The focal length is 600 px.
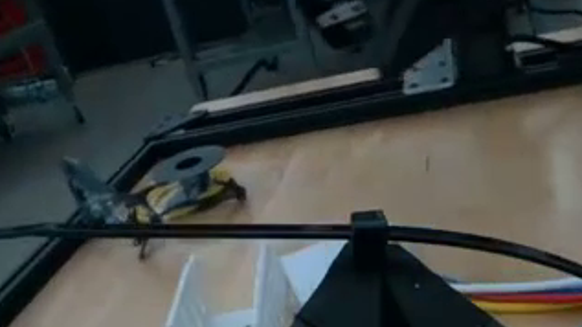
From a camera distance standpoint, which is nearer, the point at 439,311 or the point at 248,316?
the point at 439,311

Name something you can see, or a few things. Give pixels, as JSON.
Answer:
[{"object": "ziptie", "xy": [474, 247]}]

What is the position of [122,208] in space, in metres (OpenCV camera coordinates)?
(-0.136, 0.037, 0.492)

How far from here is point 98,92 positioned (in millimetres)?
4642

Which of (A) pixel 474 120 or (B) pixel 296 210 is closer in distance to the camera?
(B) pixel 296 210

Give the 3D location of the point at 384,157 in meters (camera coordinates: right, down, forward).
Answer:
(0.082, -0.006, 0.515)

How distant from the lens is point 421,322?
7.5cm

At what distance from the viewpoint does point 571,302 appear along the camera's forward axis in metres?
0.29

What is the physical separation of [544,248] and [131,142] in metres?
3.19

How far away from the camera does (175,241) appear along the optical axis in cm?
48.1

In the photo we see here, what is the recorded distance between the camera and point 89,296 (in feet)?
1.45

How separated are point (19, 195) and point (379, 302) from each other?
3.29 metres

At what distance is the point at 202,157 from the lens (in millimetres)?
544

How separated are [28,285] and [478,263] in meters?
0.34

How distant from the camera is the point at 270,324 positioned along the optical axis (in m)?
0.30

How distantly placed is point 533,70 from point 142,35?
452.9 centimetres

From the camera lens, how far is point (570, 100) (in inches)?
20.26

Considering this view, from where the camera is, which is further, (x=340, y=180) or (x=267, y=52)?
(x=267, y=52)
